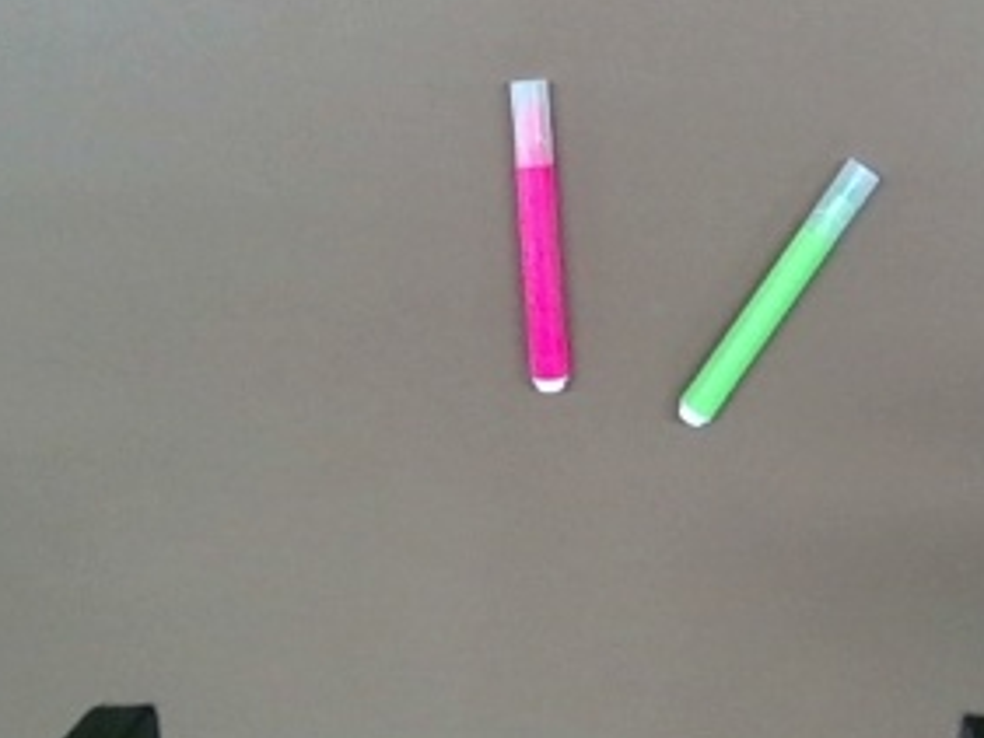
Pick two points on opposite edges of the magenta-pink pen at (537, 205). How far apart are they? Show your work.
Actual size ≈ 13.3 cm
Opposite edges: (528, 81), (551, 395)
Apparent size = √((551 − 528)² + (395 − 81)²) = 315 px
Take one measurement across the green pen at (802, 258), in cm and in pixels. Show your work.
Actual size ≈ 13.5 cm
Opposite edges: (686, 423), (867, 166)
Apparent size = √((867 − 686)² + (423 − 166)²) = 314 px
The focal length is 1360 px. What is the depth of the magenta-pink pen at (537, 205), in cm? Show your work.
Depth = focal length × actual size ÷ apparent size = 1360 × 13.3 ÷ 315 = 57.4 cm
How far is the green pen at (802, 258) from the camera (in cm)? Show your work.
Depth = focal length × actual size ÷ apparent size = 1360 × 13.5 ÷ 314 = 58.5 cm
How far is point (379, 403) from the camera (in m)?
0.591
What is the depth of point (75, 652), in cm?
60.7
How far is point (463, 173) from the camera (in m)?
0.576
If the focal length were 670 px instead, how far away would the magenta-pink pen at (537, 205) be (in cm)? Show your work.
Depth = focal length × actual size ÷ apparent size = 670 × 13.3 ÷ 315 = 28.3 cm
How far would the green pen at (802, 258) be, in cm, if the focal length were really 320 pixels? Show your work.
Depth = focal length × actual size ÷ apparent size = 320 × 13.5 ÷ 314 = 13.8 cm
